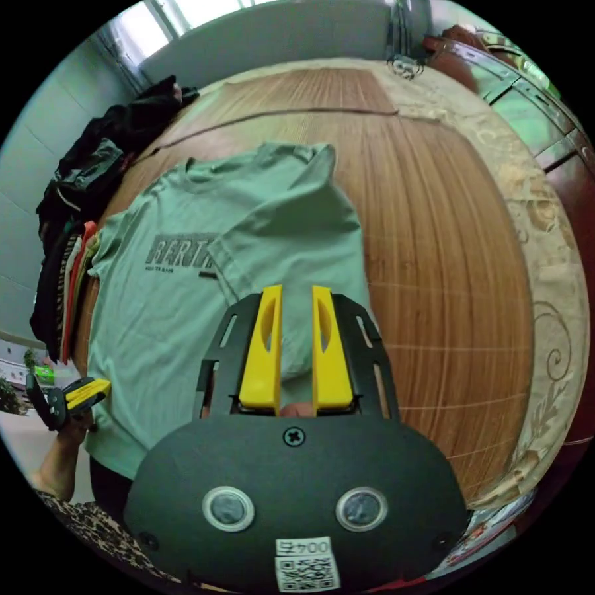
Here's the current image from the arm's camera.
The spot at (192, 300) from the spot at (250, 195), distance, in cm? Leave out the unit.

17.9

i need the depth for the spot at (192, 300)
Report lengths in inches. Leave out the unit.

9.3

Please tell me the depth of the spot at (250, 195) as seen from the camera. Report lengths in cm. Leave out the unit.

25.4

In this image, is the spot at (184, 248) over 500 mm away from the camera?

nope

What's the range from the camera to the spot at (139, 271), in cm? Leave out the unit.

27.8

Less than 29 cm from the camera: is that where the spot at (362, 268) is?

yep

